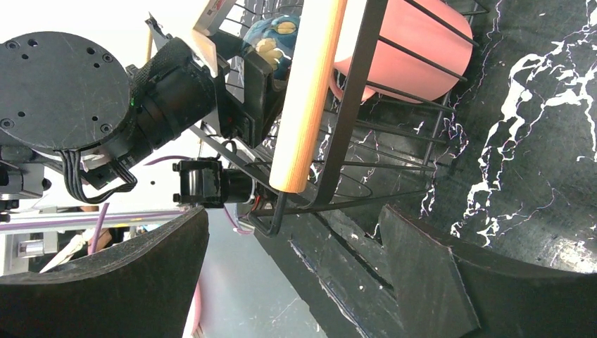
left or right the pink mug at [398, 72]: Right.
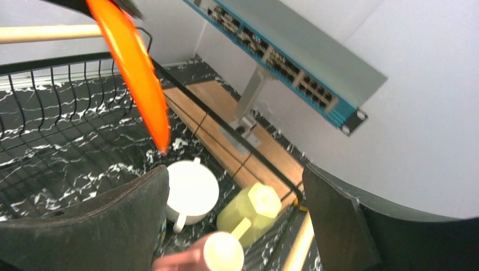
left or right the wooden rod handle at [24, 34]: Left.
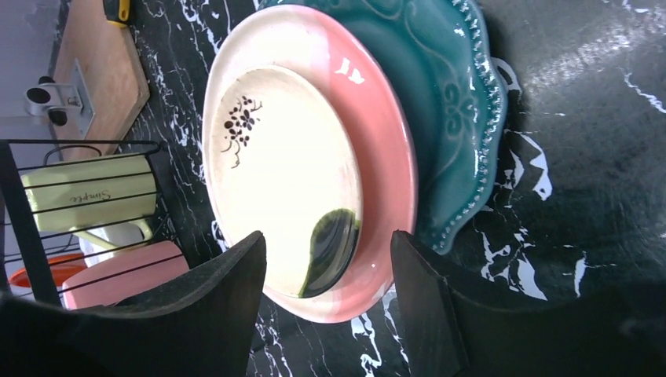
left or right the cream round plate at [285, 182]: Left.
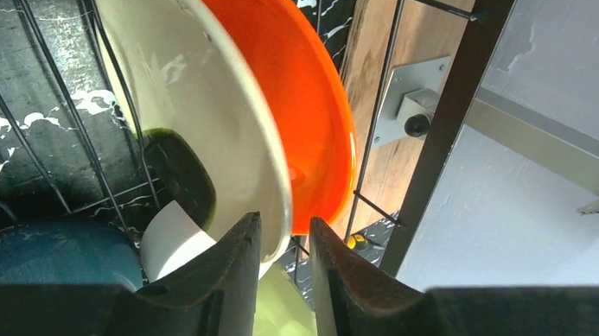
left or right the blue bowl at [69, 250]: Left.
